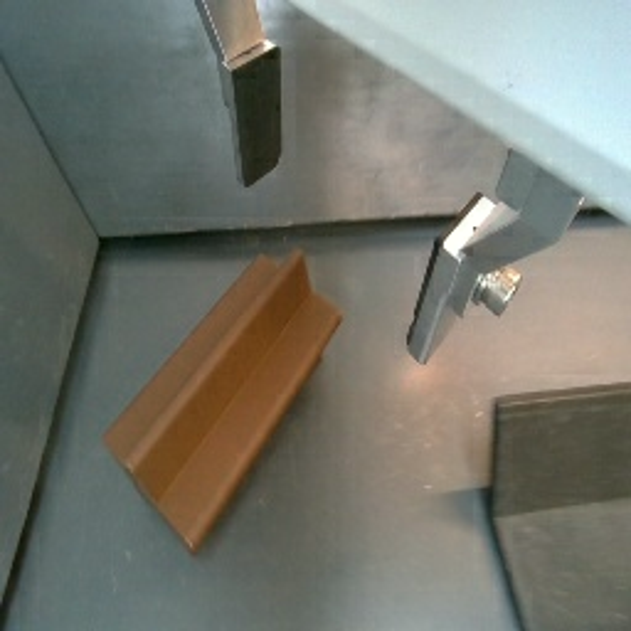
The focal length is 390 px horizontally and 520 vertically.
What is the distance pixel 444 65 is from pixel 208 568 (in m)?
0.164

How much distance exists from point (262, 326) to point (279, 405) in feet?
0.089

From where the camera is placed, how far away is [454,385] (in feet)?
0.693

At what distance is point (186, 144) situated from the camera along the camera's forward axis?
0.797 feet

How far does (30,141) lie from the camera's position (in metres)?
0.225

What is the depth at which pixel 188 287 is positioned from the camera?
0.785ft

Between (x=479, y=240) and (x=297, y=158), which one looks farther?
(x=297, y=158)

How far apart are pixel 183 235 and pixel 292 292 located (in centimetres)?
11.3

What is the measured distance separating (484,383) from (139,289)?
0.678ft

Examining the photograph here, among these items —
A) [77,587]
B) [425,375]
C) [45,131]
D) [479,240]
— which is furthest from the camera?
[45,131]

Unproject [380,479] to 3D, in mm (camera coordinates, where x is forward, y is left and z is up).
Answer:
(185, -35, -58)

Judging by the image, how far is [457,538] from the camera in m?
0.173

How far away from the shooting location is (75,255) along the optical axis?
22.5cm

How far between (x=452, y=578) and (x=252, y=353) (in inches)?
4.45

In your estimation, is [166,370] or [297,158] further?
[297,158]

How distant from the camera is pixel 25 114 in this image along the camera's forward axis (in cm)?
22.9

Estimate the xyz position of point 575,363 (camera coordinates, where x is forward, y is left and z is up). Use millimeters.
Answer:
(220, -154, -20)

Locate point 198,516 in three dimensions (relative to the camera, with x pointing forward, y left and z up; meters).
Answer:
(0.141, 0.040, -0.055)

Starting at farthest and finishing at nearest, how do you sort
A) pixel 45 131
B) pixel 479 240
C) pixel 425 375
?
pixel 45 131 > pixel 425 375 > pixel 479 240

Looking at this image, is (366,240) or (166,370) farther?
(366,240)

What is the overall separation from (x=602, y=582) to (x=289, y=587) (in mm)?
130

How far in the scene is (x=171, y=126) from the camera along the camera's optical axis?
0.241 meters

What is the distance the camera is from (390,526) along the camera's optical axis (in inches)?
6.88
